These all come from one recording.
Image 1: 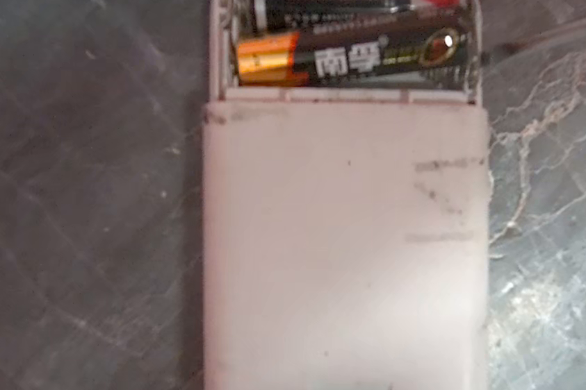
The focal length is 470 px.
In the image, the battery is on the right.
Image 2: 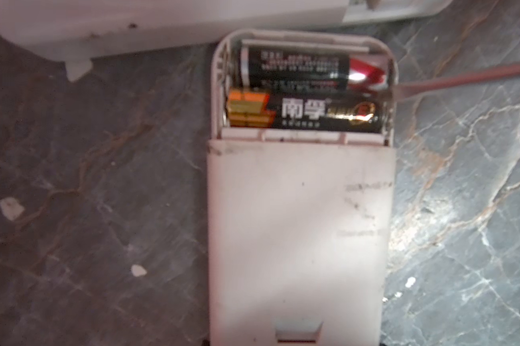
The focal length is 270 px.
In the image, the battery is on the right.
